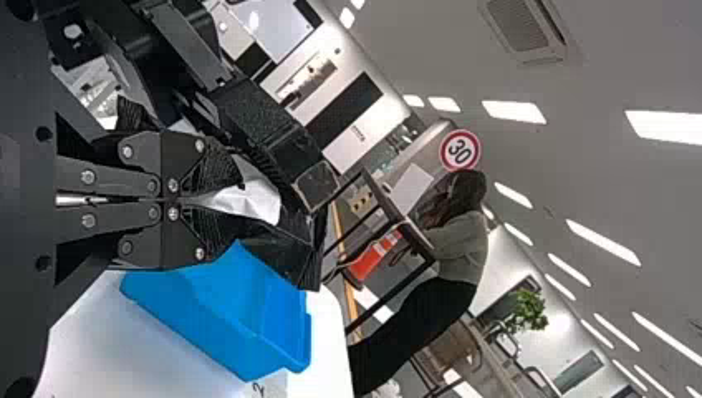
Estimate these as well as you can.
| d(point <325, 42>, point <189, 161>) (m) | 7.0 |
| point <343, 65> range from camera (m) | 6.6 |
| nearer the camera, point <477, 216> or point <325, 42> | point <477, 216> |
| Euclidean distance point <500, 249> to point <477, 216> (m) | 5.8 |
